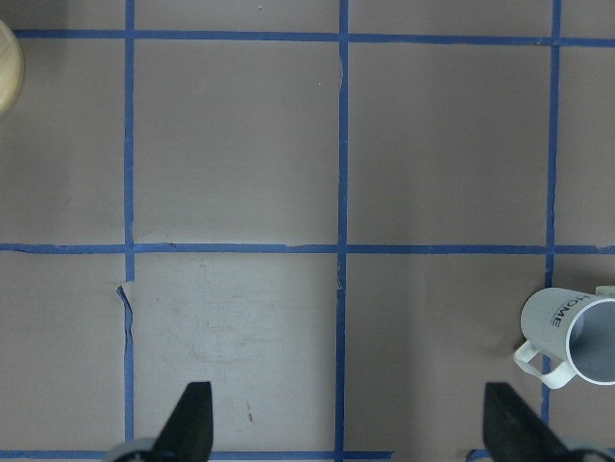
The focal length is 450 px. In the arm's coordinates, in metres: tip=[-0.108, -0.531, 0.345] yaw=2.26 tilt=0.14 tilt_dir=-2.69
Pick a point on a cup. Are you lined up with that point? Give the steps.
Cup: at (567, 324)
Spot straight below the gripper: (314, 289)
Gap right in the image ≈ 0.239 m
Gap up in the image ≈ -0.030 m
Image right, in the arm's axes = (cos(yaw), sin(yaw)) = (cos(2.26), sin(2.26)) = (-0.636, 0.772)
Image up, in the arm's axes = (-sin(yaw), cos(yaw)) = (-0.772, -0.636)
Move = gap right × image right + gap up × image up = 0.239 × (-0.636, 0.772) + (-0.030) × (-0.772, -0.636) = (-0.129, 0.204) m
Target = tip + move = (-0.108, -0.531) + (-0.129, 0.204) = (-0.237, -0.327) m
Distance to move = √((-0.129)² + 0.204²) = 0.241 m
Lined up (within 0.02 m)? 0.241 ≥ 0.02, so no
